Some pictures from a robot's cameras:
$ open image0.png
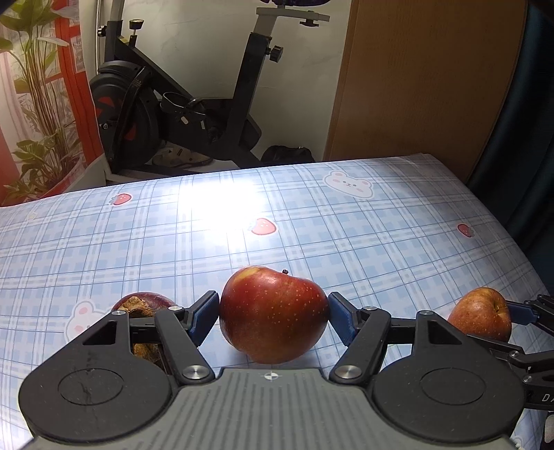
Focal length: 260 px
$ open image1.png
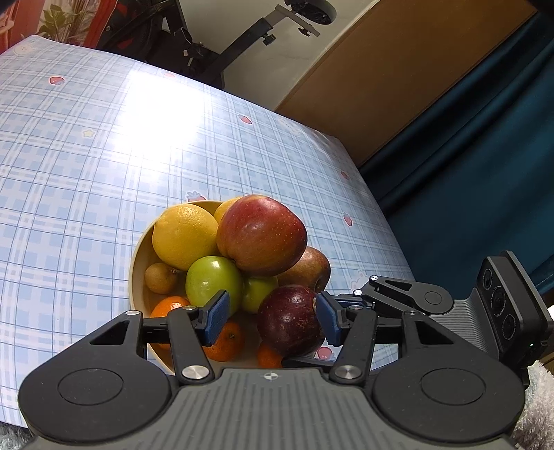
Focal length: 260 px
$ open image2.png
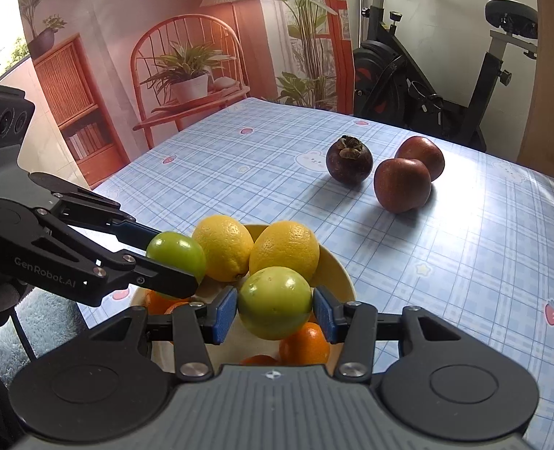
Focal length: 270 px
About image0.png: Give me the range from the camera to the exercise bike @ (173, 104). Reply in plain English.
About 60.4 centimeters from the camera.

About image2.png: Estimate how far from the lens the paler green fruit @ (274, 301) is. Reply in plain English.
It's 13.1 centimeters away.

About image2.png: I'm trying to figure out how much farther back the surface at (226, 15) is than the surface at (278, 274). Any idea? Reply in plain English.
The surface at (226, 15) sits 60.4 centimeters further back.

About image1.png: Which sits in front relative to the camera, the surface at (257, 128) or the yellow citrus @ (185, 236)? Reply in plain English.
The yellow citrus @ (185, 236) is in front.

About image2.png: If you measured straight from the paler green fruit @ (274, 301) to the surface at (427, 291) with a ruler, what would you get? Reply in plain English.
approx 15.9 centimeters

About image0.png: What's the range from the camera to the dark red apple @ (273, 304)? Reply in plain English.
Looks like 12.7 centimeters.

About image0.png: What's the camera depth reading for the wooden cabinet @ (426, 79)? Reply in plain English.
The camera is 32.6 centimeters from the wooden cabinet @ (426, 79).

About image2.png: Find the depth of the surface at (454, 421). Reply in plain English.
It's about 3.3 centimeters away.

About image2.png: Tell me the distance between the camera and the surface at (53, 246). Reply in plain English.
I'd say 9.8 centimeters.

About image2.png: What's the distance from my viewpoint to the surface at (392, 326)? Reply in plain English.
It's 8.5 centimeters away.

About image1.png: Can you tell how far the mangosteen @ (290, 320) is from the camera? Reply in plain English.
Depth: 17.4 centimeters.

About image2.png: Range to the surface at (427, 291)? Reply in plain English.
Approximately 21.3 centimeters.

